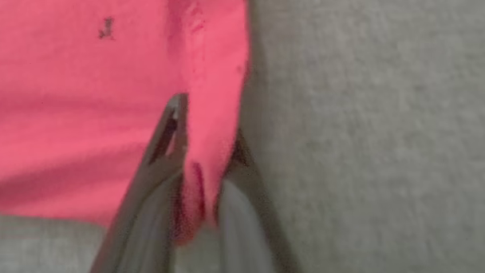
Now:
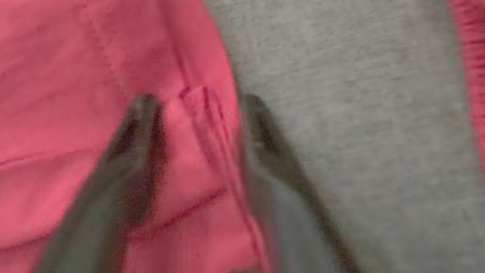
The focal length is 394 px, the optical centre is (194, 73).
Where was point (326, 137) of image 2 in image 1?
out of view
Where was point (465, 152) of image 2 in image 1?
out of view
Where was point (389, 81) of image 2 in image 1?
out of view
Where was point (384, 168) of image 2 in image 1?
out of view
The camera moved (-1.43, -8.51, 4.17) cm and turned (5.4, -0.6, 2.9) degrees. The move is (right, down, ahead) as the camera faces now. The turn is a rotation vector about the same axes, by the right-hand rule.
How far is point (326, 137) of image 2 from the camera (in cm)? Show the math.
Match in image 1: out of view, so can't triangulate
Depth by eye ≈ 9.3 cm
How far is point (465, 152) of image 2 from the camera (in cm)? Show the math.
Match in image 1: out of view, so can't triangulate
Depth by eye ≈ 8.6 cm
